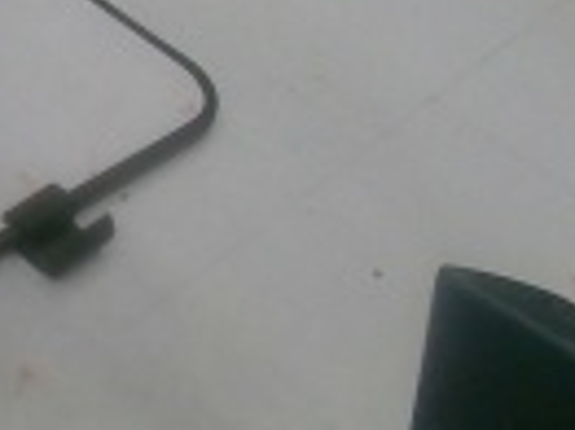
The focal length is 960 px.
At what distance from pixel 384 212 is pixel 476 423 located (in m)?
0.155

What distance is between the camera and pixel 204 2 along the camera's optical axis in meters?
0.291

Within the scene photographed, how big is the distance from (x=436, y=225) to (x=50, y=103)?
0.101 m

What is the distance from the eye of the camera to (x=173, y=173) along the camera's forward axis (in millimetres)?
233

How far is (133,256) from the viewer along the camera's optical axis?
0.209 metres

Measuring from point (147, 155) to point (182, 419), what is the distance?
0.235 ft

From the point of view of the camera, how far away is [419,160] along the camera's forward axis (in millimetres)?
272

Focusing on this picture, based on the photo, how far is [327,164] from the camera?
25.7 centimetres

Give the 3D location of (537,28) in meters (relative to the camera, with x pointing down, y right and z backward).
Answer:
(-0.060, 0.078, -0.348)

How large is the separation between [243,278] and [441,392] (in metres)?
0.117

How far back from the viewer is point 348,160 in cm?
26.1

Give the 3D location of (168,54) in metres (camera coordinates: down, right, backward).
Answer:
(-0.043, -0.032, -0.262)

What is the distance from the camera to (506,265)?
253 mm

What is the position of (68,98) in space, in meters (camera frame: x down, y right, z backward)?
(-0.029, -0.054, -0.234)

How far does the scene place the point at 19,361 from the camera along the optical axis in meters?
0.178

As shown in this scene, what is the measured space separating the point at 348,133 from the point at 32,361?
4.77 inches

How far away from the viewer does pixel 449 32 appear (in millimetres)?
326

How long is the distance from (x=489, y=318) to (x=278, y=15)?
0.217 m
